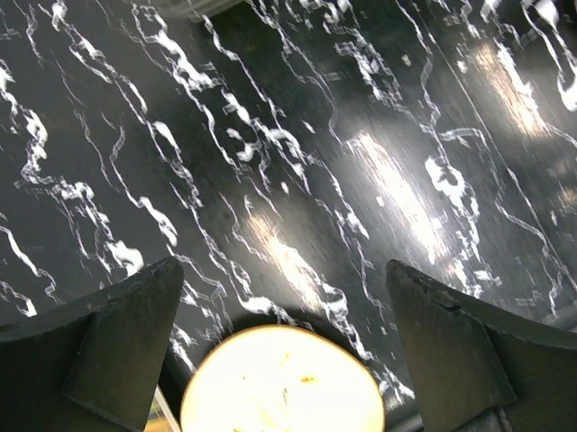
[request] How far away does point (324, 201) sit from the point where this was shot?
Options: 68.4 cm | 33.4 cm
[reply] 33.4 cm
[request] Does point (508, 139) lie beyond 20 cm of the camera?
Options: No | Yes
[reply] Yes
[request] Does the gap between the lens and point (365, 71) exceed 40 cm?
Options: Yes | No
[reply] No
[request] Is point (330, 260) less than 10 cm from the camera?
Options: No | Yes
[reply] No
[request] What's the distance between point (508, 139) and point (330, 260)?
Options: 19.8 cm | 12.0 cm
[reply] 19.8 cm
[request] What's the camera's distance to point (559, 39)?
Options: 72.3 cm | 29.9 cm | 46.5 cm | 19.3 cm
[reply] 29.9 cm
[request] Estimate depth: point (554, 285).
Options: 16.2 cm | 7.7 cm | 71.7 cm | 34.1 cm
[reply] 34.1 cm
